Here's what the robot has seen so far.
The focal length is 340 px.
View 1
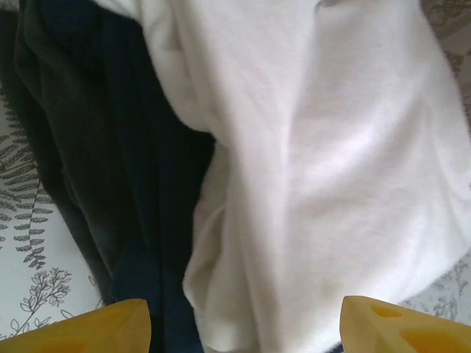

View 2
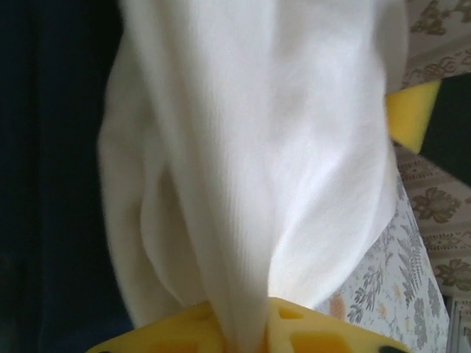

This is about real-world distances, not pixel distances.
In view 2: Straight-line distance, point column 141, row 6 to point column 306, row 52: 8.4 cm.
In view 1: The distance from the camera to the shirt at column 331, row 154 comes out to 14.7 cm.
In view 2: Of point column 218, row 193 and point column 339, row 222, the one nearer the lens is point column 218, row 193.
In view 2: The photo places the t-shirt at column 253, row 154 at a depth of 8.4 cm.
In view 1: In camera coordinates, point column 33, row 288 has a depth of 15.7 cm.
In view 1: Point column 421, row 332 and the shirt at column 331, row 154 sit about 8.9 cm from each other.
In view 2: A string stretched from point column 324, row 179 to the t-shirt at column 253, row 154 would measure 6.0 cm.
